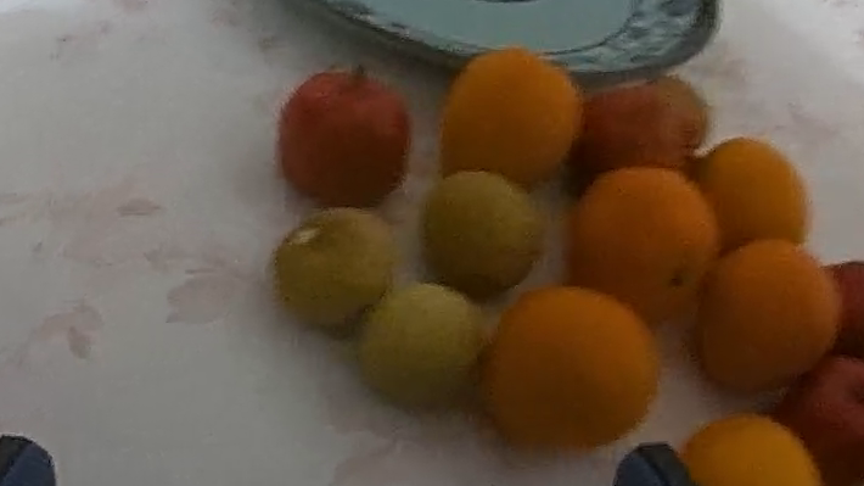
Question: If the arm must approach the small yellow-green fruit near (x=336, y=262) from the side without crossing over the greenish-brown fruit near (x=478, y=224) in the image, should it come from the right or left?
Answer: left

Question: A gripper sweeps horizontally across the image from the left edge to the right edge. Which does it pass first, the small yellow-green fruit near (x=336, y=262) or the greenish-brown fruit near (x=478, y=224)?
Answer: the small yellow-green fruit

